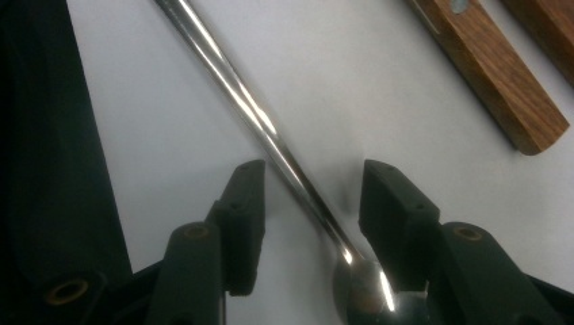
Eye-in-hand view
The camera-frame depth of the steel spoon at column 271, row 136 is 108mm.
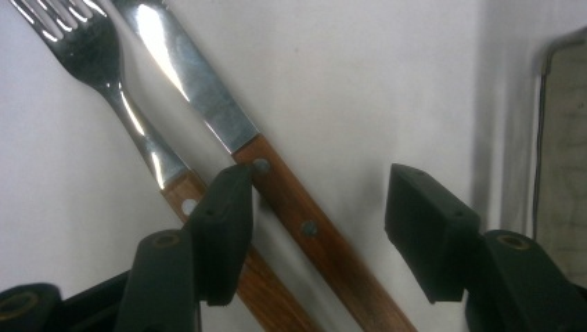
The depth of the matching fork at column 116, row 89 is 109mm.
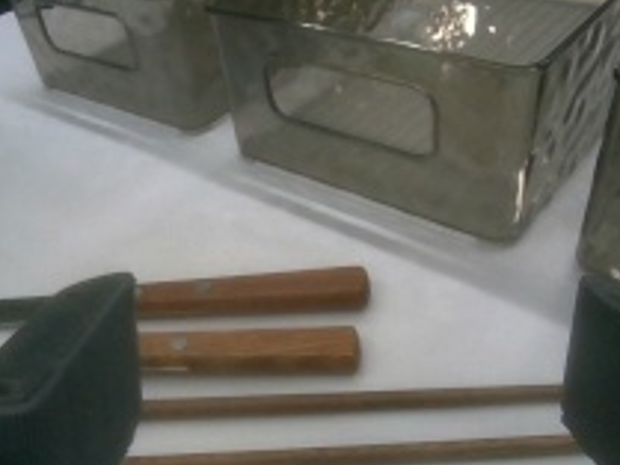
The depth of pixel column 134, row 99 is 368mm.
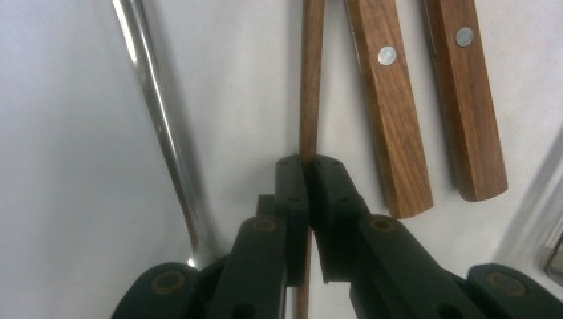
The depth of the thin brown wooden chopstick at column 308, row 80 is 99mm.
